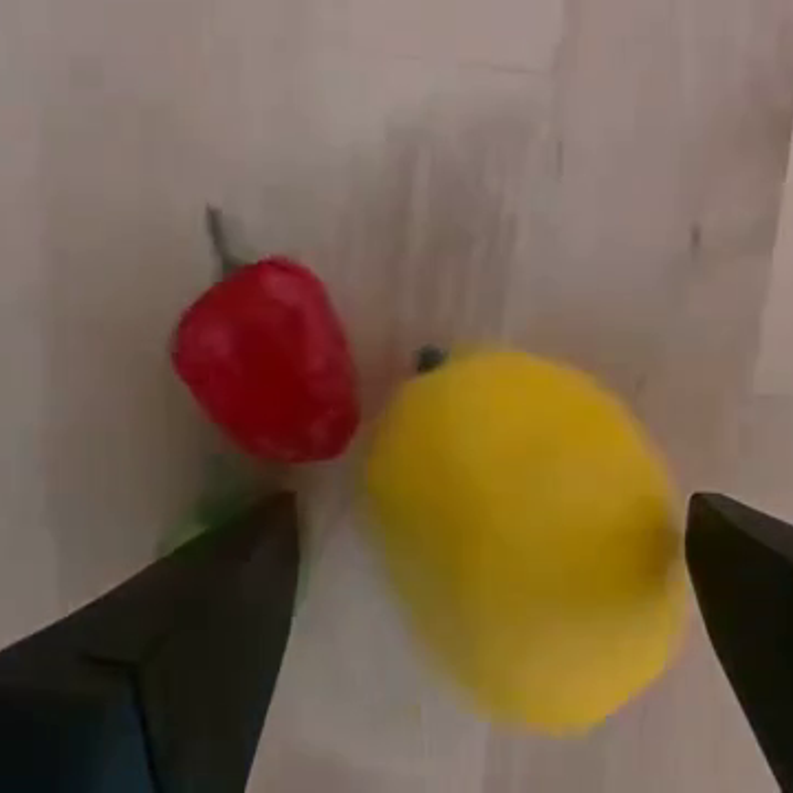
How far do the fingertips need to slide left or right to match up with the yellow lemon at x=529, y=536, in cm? right by 0.5
